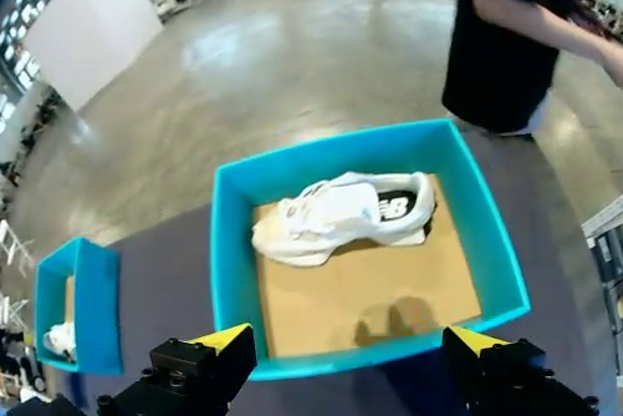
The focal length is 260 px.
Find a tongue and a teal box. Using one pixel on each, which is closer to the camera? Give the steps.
Tongue: at (345, 202), depth ~ 36.2 cm
Teal box: at (429, 146), depth ~ 40.6 cm
Comparison: 36.2 < 40.6
Closer to the camera: tongue
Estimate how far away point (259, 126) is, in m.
1.653
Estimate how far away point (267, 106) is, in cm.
172.6
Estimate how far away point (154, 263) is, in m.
0.462
